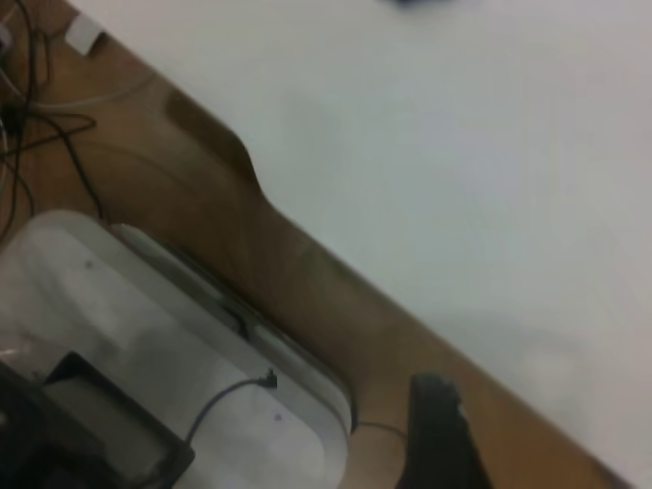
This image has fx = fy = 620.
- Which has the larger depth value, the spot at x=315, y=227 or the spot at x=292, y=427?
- the spot at x=292, y=427
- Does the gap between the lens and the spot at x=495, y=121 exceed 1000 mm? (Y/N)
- N
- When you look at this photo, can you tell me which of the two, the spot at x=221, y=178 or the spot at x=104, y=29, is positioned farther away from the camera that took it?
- the spot at x=221, y=178
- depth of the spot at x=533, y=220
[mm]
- 425 mm
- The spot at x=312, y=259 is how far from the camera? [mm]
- 1373 mm
